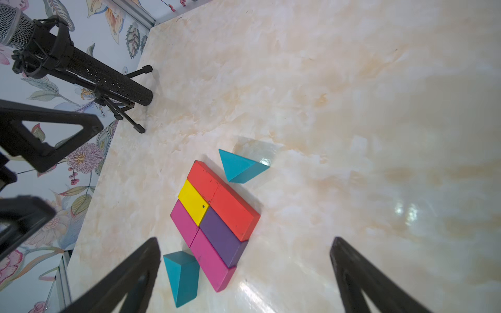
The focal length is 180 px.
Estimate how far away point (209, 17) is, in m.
0.345
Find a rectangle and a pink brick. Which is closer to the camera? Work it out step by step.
Rectangle: pixel (228, 247), depth ≈ 18.9 cm
Pink brick: pixel (186, 226), depth ≈ 23.3 cm
Compare the depths: 18.9 < 23.3
Answer: rectangle
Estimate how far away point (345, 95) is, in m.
0.170
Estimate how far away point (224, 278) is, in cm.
18.4
